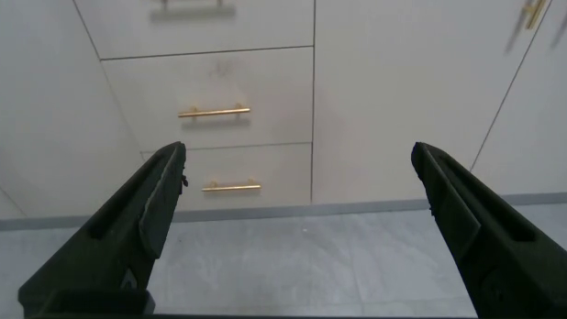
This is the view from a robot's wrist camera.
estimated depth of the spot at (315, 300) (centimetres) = 72.3
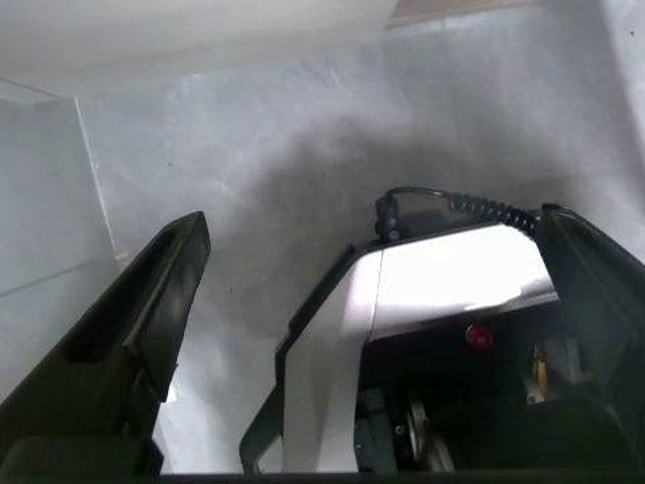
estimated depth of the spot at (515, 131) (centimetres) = 67.3
